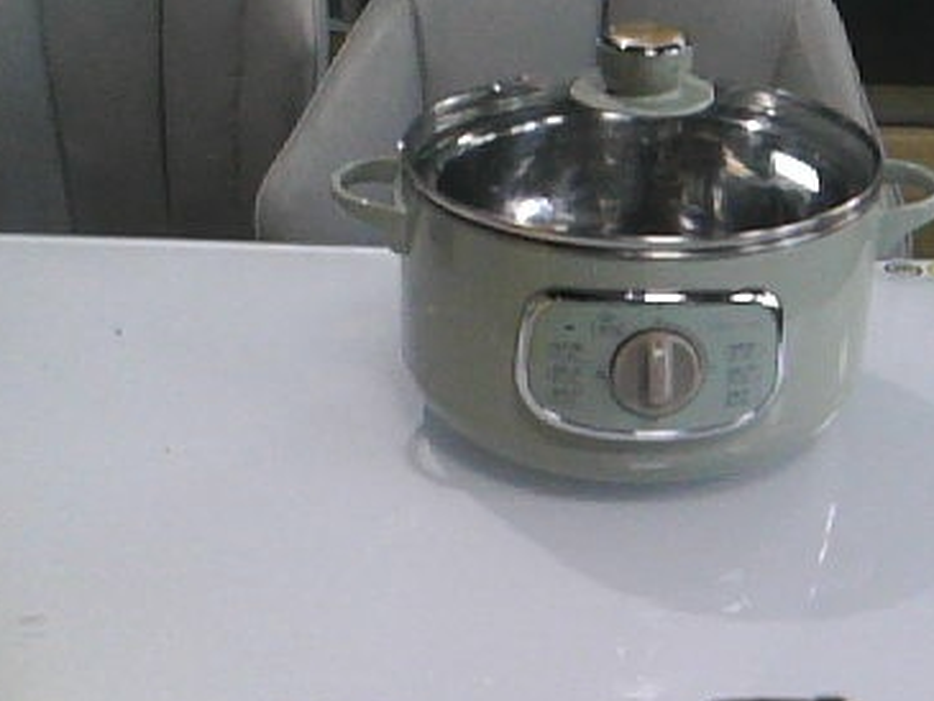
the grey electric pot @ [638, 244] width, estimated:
249 mm
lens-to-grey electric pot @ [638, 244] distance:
538 mm
